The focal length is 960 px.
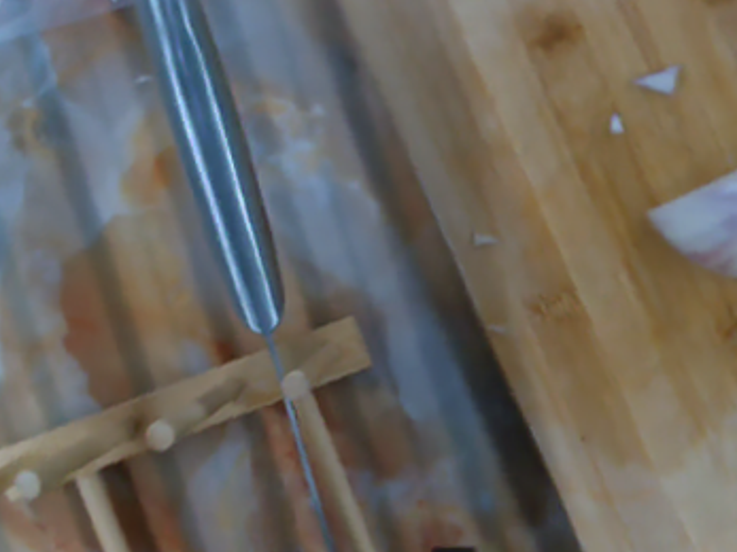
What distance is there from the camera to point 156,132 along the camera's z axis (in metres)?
0.40

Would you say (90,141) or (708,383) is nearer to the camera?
(708,383)

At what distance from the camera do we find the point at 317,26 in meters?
0.39

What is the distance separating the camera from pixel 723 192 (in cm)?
33.5

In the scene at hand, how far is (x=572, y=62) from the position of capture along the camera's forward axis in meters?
0.36

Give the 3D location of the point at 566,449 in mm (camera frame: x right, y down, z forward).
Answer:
(76, 67, 366)

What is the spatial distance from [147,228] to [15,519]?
5.35 inches

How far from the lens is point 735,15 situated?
0.36 m

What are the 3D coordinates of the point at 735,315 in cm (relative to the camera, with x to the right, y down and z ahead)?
(13.7, 1.5, 35.9)

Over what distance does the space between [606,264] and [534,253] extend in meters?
0.03

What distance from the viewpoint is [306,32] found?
391 mm

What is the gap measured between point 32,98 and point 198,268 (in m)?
0.10

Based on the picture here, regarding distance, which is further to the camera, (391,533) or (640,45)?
(391,533)

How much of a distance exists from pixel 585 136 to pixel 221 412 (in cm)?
17.9

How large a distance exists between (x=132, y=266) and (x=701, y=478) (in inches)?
9.50

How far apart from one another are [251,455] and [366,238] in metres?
0.10

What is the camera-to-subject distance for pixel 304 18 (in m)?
0.39

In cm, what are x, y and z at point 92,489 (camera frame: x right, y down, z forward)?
(-11.4, 8.8, 39.4)

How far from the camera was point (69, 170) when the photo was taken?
402 mm

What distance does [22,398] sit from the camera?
0.41 metres
